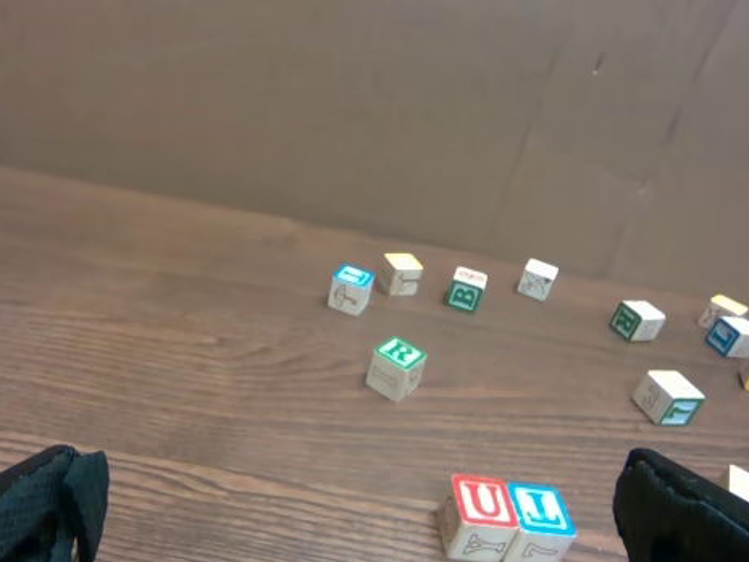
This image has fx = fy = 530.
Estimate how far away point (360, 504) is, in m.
0.293
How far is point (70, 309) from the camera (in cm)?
39.8
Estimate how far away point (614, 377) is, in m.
0.447
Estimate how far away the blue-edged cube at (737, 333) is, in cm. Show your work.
Real size ≈ 4.1 cm
Edges: (722, 354), (747, 320)
Size in the image = √((747 − 722)² + (354 − 320)²) = 42 px
Depth = focal length × real size / size in the image = 530 × 4.1 / 42 = 51.7 cm
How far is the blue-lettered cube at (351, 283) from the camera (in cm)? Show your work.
Real size ≈ 4.1 cm
Edges: (344, 312), (356, 267)
Size in the image = √((356 − 344)² + (312 − 267)²) = 47 px
Depth = focal length × real size / size in the image = 530 × 4.1 / 47 = 46.2 cm
